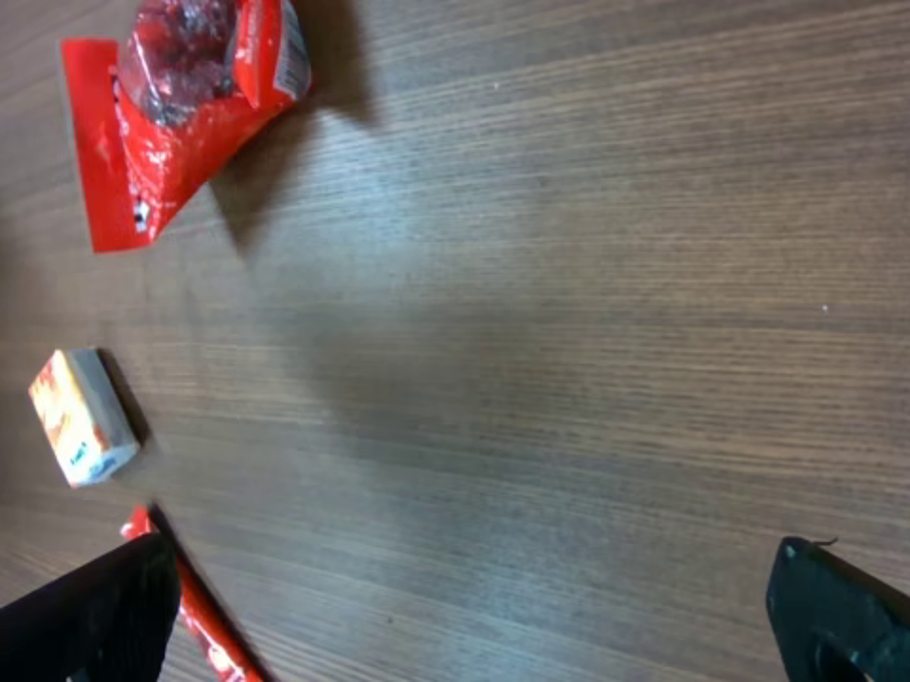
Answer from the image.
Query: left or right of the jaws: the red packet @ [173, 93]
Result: Left for the red packet @ [173, 93].
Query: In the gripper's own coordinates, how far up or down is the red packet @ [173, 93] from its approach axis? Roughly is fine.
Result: It's 6cm up in the gripper's frame.
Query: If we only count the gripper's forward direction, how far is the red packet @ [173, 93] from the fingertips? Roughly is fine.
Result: Looks like 22cm.
